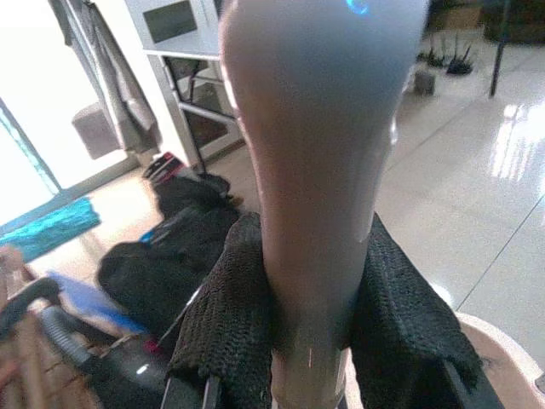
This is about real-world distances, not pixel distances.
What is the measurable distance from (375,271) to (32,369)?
2.159 feet

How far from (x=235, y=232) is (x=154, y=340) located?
702 mm

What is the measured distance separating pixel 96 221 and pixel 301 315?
172.9 centimetres

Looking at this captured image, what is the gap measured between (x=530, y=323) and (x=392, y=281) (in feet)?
3.23

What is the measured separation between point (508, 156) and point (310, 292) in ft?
5.07

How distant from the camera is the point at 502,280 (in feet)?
3.00

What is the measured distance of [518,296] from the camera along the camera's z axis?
0.87 meters

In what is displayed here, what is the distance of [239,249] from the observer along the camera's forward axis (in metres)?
0.07

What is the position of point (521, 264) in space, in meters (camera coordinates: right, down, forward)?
(0.668, 0.159, 0.940)

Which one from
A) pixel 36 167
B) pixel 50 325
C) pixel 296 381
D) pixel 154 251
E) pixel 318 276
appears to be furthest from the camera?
pixel 36 167

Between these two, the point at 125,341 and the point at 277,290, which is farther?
the point at 125,341

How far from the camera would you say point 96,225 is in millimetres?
1561

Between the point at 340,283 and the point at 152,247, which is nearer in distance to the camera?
the point at 340,283

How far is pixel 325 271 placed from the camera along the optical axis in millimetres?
59

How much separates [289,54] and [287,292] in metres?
0.04

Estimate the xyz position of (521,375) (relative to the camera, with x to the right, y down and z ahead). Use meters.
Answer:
(0.247, 0.170, 0.349)

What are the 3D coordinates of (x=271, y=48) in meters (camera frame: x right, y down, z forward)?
(-0.001, -0.028, 0.062)

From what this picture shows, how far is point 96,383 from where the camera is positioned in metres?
0.63

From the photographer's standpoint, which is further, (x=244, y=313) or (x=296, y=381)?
(x=296, y=381)

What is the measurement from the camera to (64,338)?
0.60m

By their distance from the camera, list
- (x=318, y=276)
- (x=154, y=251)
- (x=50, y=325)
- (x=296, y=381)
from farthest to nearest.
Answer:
(x=154, y=251)
(x=50, y=325)
(x=296, y=381)
(x=318, y=276)

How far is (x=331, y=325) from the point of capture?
6.8 centimetres

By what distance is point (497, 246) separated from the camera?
3.287 feet
